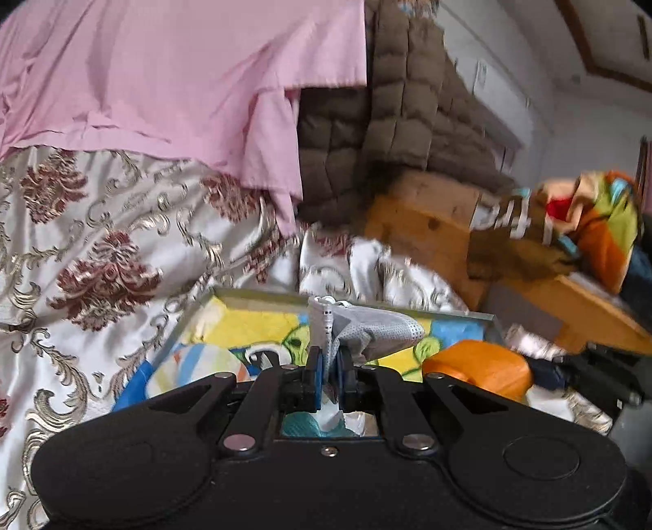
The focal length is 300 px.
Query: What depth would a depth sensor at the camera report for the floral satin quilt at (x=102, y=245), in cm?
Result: 33.3cm.
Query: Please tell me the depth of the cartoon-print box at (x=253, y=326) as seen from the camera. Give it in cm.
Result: 34.0cm.
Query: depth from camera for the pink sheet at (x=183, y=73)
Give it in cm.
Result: 63.6cm.
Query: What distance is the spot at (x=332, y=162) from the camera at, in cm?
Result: 62.2cm.
